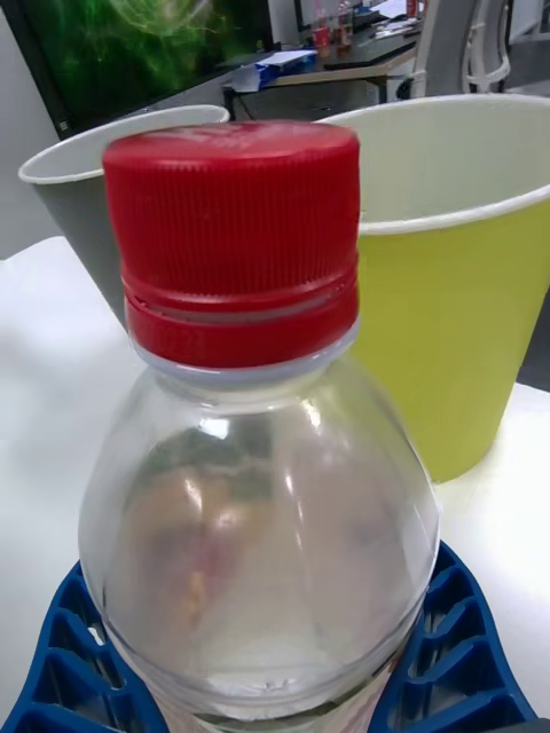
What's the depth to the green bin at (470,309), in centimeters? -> 22.4 cm from the camera.
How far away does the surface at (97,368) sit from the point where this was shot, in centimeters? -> I'd estimate 55.8 cm.
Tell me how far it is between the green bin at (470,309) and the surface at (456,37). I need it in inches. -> I get 86.7 in.
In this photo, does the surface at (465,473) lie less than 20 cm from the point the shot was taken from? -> No.
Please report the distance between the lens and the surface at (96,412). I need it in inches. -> Somewhere near 19.5 in.
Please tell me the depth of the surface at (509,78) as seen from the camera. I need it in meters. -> It's roughly 3.946 m from the lens.
